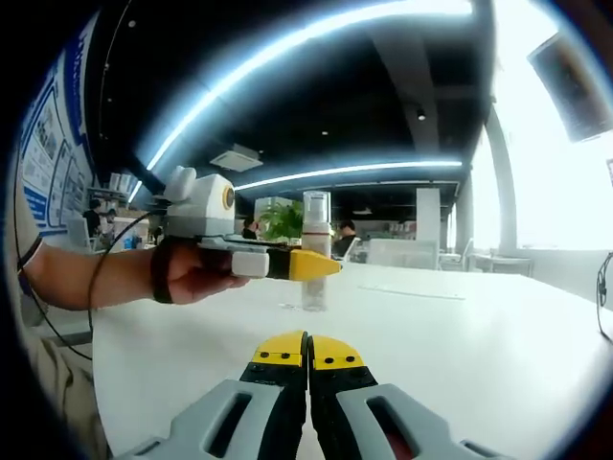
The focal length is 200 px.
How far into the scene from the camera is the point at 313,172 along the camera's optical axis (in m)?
4.49

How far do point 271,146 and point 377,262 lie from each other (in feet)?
10.59

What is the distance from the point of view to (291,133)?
3141 mm

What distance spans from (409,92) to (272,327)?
8.940 feet

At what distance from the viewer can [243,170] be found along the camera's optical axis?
4.39 m

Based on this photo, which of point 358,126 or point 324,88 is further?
point 358,126

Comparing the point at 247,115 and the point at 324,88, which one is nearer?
the point at 324,88

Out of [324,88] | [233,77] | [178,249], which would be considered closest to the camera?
[178,249]

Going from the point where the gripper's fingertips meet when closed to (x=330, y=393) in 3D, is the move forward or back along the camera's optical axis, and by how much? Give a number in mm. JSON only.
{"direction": "back", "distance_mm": 69}

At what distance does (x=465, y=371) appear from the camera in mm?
124

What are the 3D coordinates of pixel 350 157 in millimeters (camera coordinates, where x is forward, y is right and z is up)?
(3801, 688, 1577)

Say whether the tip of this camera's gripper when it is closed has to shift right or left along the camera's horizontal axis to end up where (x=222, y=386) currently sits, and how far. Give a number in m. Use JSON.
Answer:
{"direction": "left", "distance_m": 0.044}

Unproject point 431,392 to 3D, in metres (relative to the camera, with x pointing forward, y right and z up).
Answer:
(0.109, 0.095, -0.127)

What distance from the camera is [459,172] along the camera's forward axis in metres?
3.72

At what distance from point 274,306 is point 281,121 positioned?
317.0 centimetres

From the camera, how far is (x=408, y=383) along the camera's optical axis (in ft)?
0.42

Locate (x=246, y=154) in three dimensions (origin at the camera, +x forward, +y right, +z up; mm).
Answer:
(3728, -1394, 1666)

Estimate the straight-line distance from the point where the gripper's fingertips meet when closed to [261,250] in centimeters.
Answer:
8.5

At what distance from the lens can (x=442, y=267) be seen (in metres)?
2.37

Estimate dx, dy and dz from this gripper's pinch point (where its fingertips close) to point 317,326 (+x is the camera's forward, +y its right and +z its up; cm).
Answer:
(13.8, -0.8, -6.9)

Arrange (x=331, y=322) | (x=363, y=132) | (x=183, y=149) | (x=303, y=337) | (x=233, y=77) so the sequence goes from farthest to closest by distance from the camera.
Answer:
1. (x=183, y=149)
2. (x=363, y=132)
3. (x=233, y=77)
4. (x=331, y=322)
5. (x=303, y=337)

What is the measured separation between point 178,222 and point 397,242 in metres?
1.20

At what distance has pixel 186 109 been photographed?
2240 mm

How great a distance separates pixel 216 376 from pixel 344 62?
257.9 cm

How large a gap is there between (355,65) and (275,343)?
8.399 ft

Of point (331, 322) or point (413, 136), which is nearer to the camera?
point (331, 322)

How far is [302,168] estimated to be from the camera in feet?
14.42
